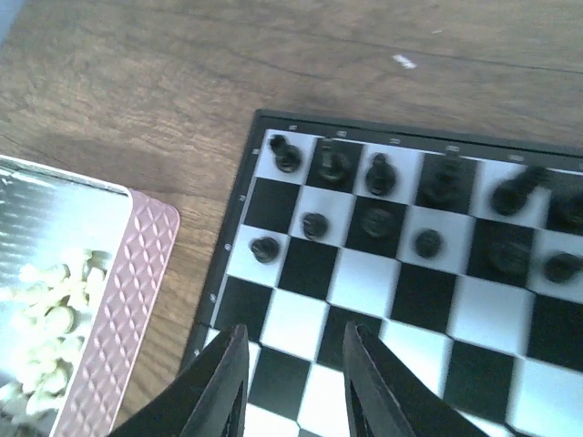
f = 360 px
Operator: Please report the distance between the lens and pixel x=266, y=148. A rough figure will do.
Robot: Estimated at 9 in.
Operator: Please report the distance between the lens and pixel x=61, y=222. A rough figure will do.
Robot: Estimated at 11 in.
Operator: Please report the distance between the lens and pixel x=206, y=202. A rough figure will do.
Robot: Estimated at 10 in.
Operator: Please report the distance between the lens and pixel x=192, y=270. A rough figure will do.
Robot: Estimated at 9 in.
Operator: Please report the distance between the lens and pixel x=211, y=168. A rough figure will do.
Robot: Estimated at 10 in.
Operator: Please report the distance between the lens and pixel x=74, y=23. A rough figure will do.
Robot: Estimated at 13 in.
